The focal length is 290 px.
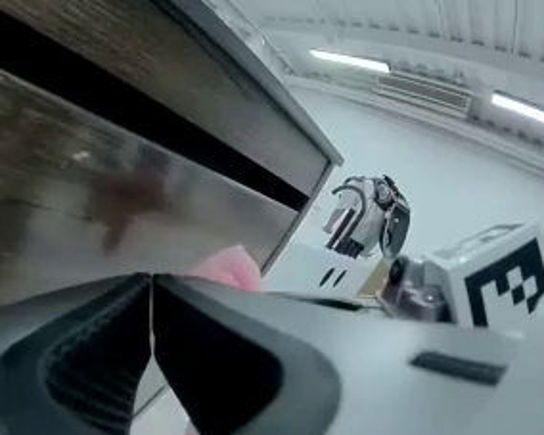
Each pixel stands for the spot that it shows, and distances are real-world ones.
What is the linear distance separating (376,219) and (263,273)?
1220 mm

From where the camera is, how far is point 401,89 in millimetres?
3969

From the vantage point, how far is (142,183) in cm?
18.2

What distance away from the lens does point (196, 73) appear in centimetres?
16.2

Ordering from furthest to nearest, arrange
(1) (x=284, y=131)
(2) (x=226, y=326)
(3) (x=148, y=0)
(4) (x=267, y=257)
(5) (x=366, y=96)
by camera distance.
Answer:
(5) (x=366, y=96) → (4) (x=267, y=257) → (1) (x=284, y=131) → (3) (x=148, y=0) → (2) (x=226, y=326)

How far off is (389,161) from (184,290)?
4.563m

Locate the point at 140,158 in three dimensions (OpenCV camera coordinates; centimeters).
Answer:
(-8.1, -3.6, 16.9)

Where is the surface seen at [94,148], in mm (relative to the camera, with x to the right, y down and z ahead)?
(-98, -36, 140)

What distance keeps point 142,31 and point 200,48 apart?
42 millimetres

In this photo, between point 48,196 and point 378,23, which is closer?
point 48,196

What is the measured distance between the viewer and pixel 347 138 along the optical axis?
4565 mm

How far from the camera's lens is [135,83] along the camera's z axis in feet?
0.435

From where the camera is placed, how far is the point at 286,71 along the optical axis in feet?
16.708

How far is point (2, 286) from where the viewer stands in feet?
0.460

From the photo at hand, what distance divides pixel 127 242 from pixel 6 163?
111mm

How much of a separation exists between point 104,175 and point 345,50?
4406 millimetres

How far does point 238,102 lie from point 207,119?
1.20 inches

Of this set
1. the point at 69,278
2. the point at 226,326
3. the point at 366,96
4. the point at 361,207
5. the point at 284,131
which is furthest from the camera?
the point at 366,96

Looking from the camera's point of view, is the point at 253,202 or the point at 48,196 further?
the point at 253,202

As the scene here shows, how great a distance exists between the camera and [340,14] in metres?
3.280

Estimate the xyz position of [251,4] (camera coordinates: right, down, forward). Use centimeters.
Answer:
(-5.6, -313.1, 372.9)

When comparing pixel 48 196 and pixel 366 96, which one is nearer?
pixel 48 196

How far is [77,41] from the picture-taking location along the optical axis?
95 millimetres
